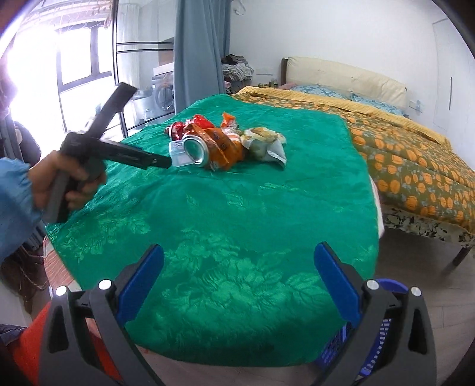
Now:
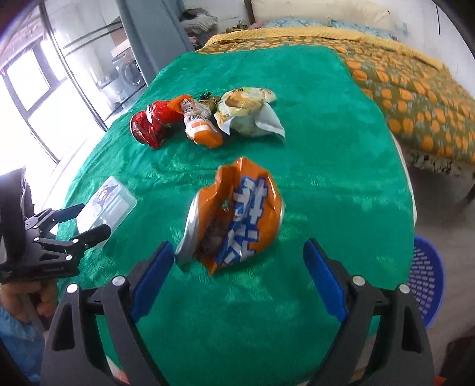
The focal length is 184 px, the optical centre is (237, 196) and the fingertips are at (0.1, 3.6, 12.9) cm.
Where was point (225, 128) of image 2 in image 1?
[247, 144]
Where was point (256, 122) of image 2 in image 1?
[267, 149]
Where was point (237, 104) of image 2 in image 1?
[259, 133]
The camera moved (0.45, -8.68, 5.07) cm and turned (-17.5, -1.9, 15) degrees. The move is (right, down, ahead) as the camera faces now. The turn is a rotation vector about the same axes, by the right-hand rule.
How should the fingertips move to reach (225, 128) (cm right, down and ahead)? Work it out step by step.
In image 1: (247, 144)
Lens distortion: small
With the camera's turn undone = (247, 144) rotated by (17.5, 1.9, -15) degrees = (231, 74)
Disparity in y = 74 − 128 = -54 px
Pixels from centre = 74 − 196 = -122 px
Depth = (focal length × move down − pixels from centre × move ahead) ÷ disparity = (184 × (-8.68) − (-122) × 5.07) ÷ (-54) = (-1597.12 − (-618.54)) ÷ (-54) = -978.58 ÷ (-54) = 18.1 cm
Right of the camera ≈ -1.3 cm
Down from the camera ≈ -7.1 cm
From the fingertips = (right, down, depth) − fingertips = (-1.3, -7.1, 18.1) − (0.1, 3.6, 12.9) = (-1.4, -10.7, 5.2) cm
Between the fingers? no
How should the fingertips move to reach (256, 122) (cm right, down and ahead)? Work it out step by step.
In image 1: (267, 149)
Lens distortion: small
With the camera's turn undone = (267, 149) rotated by (17.5, 1.9, -15) degrees = (255, 73)
Disparity in y = 73 − 122 = -49 px
Pixels from centre = 73 − 196 = -123 px
Depth = (focal length × move down − pixels from centre × move ahead) ÷ disparity = (184 × (-8.68) − (-123) × 5.07) ÷ (-49) = (-1597.12 − (-623.61)) ÷ (-49) = -973.51 ÷ (-49) = 19.9 cm
Right of the camera ≈ 2.1 cm
Down from the camera ≈ -8.5 cm
From the fingertips = (right, down, depth) − fingertips = (2.1, -8.5, 19.9) − (0.1, 3.6, 12.9) = (2.0, -12.1, 7.0) cm
Between the fingers? no
